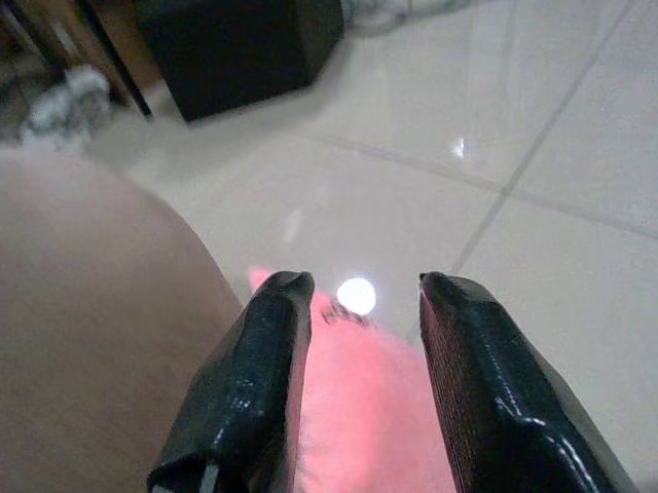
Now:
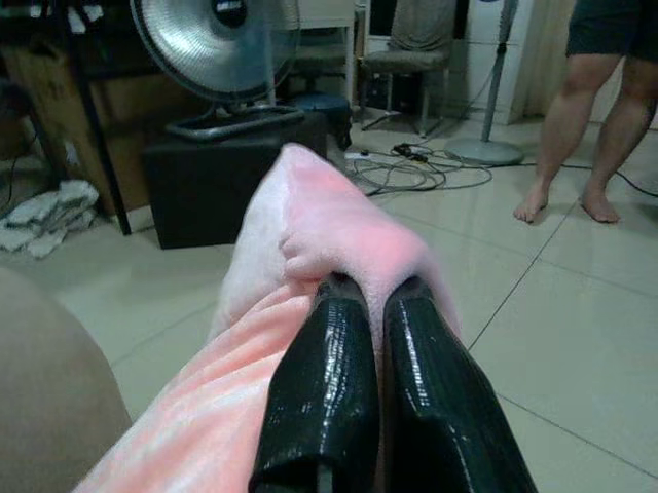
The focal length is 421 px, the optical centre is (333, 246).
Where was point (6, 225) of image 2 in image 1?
[32, 130]
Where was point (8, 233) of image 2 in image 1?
[38, 140]
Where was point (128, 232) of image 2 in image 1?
[149, 114]
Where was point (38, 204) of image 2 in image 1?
[53, 102]
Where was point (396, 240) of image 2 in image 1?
moved
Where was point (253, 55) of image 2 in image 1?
out of view
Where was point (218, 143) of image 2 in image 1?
out of view
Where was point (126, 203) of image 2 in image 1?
[139, 85]
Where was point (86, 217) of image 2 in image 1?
[105, 109]
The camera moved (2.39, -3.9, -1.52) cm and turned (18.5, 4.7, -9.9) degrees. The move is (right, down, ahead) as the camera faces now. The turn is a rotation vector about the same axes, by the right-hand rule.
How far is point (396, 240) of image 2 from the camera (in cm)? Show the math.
Same point in image 1: it moved, so can't triangulate
Estimated depth: about 9.1 cm
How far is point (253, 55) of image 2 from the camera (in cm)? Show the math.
Same point in image 1: out of view, so can't triangulate
Estimated depth: about 111.2 cm
